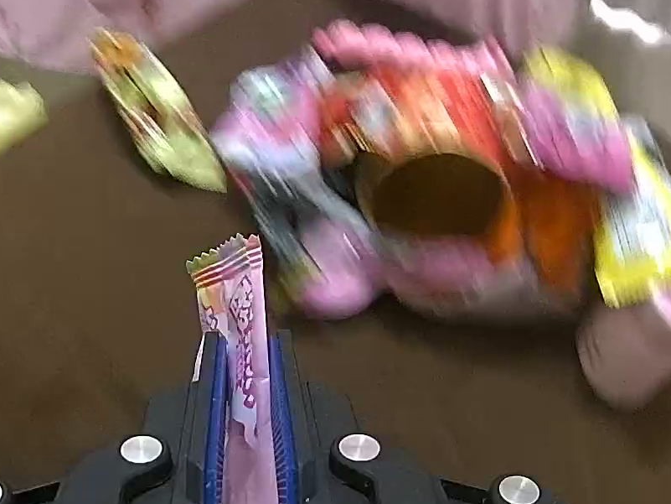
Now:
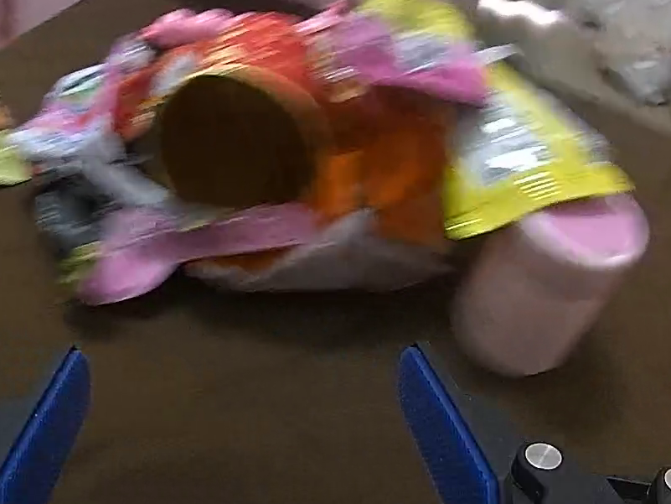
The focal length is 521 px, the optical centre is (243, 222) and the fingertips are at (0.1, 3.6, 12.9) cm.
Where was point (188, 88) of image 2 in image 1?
[423, 159]
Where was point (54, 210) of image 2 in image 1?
[267, 222]
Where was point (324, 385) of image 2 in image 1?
[482, 397]
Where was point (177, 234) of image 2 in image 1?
[381, 264]
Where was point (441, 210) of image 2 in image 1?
[583, 263]
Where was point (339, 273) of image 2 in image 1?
[504, 313]
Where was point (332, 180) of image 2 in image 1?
[503, 229]
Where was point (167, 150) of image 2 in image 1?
[378, 193]
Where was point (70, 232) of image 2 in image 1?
[281, 243]
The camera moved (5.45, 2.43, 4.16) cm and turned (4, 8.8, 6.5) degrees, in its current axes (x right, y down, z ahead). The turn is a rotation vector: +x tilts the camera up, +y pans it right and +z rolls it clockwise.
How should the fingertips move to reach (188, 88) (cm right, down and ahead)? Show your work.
Match in image 1: (423, 159)
Lens distortion: small
Without the rotation = (423, 159) rotated by (-4, -8.8, -6.5) degrees = (331, 183)
Parallax in x = 331 − 188 = 143 px
Pixels from centre = 331 − 243 = 88 px
Depth = (focal length × move right − pixels from centre × move ahead) / parallax = (521 × 5.45 − 88 × 4.16) / 143 = (2839.45 − 366.08) / 143 = 2473.37 / 143 = 17.3 cm
Right of the camera ≈ -1.9 cm
Down from the camera ≈ -4.6 cm
From the fingertips = (right, down, depth) − fingertips = (-1.9, -4.6, 17.3) − (0.1, 3.6, 12.9) = (-2.0, -8.2, 4.4) cm
Between the fingers? no
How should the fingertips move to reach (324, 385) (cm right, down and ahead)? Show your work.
Match in image 1: (482, 397)
Lens distortion: too large to triangulate
Depth by eye ≈ 17.7 cm
Right of the camera ≈ 2.9 cm
Down from the camera ≈ 5.8 cm
From the fingertips = (right, down, depth) − fingertips = (2.9, 5.8, 17.7) − (0.1, 3.6, 12.9) = (2.8, 2.2, 4.8) cm
Between the fingers? no
